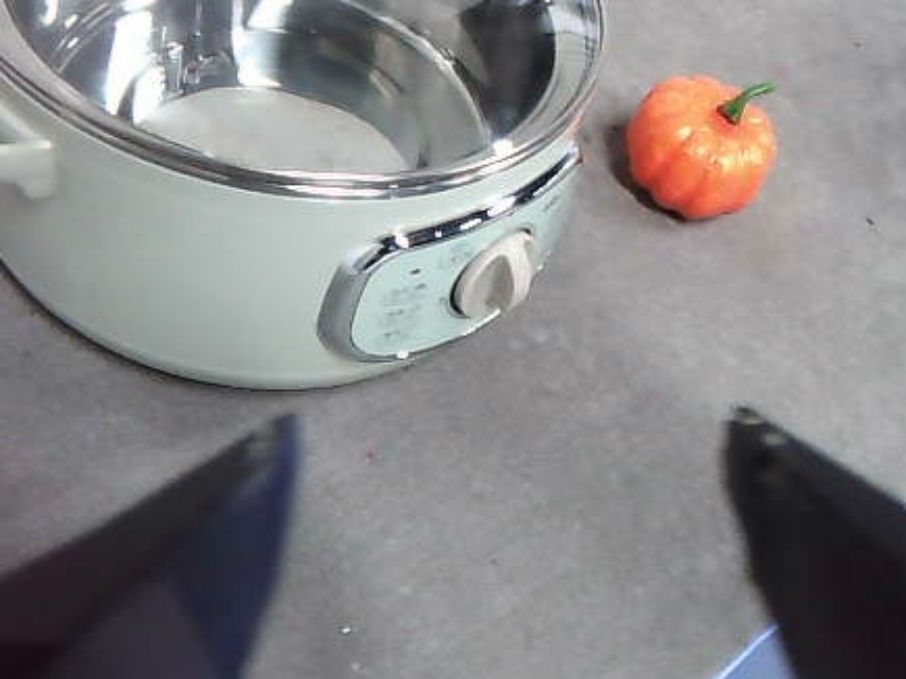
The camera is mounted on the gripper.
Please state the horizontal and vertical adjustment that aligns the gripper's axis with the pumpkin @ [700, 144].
You'd move 9.8 cm to the right and 5.0 cm down.
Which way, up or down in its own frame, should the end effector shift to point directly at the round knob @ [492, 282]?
Go down.
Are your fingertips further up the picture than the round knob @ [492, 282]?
No.
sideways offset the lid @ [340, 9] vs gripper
8.5 cm to the left, approximately.
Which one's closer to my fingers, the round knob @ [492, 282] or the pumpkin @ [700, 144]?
The round knob is nearer.
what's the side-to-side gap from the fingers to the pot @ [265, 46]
Should be 12.4 cm to the left.
